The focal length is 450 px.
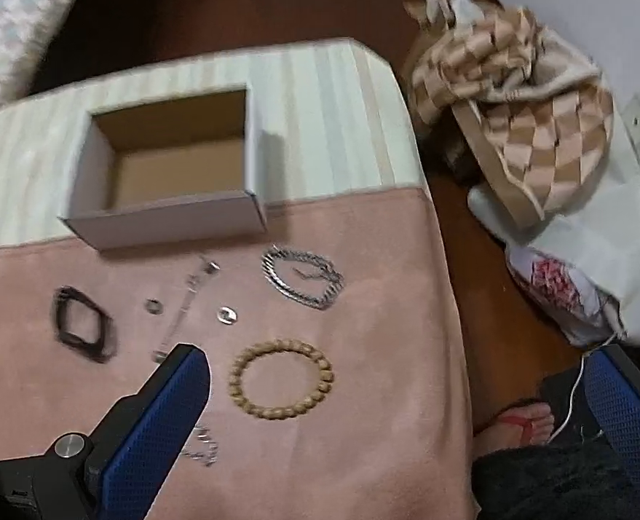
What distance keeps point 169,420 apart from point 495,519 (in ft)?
1.319

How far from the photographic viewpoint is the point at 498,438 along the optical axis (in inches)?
26.13

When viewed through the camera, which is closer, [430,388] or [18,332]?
[430,388]

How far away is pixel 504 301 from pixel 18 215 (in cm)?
80.3

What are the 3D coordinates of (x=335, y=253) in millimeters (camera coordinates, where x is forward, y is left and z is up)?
(392, -13, 5)

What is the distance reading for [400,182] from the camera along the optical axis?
0.416 meters

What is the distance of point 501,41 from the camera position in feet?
2.241

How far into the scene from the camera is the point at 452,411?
0.344 m

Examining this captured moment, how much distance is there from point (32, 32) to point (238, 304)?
632 mm

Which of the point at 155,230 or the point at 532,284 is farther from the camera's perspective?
the point at 532,284

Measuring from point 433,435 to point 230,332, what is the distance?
184mm

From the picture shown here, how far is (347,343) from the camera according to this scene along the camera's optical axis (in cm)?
36.2

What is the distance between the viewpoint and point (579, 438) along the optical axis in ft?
2.167

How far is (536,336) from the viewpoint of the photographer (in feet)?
2.533

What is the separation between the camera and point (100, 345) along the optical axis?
0.363m

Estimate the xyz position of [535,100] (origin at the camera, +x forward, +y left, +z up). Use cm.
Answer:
(70.2, -38.2, 28.6)

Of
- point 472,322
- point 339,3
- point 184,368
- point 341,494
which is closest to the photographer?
point 184,368

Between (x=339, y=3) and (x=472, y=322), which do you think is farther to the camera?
(x=339, y=3)

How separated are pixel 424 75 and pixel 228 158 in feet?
1.599

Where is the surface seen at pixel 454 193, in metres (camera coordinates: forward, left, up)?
(0.898, -0.279, 0.138)

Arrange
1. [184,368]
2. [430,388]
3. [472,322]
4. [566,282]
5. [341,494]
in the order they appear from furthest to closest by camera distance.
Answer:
[472,322] → [566,282] → [430,388] → [341,494] → [184,368]

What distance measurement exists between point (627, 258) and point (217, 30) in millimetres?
1181

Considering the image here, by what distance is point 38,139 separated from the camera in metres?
0.468
